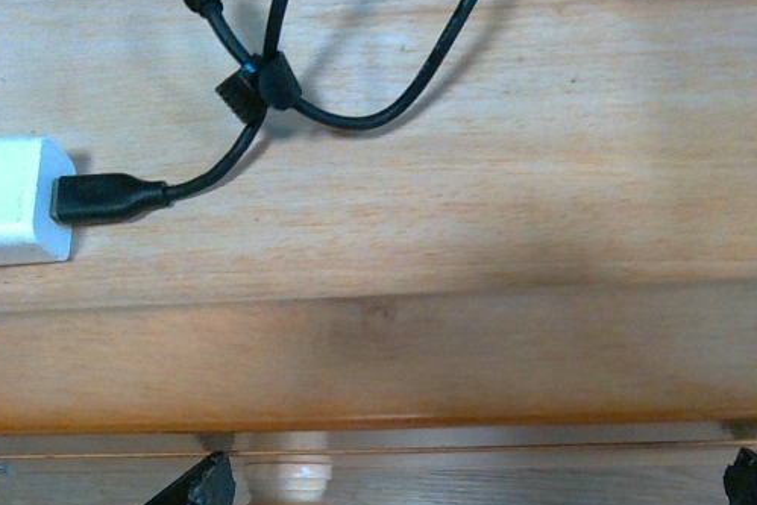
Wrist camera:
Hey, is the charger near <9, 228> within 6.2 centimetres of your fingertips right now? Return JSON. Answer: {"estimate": false}
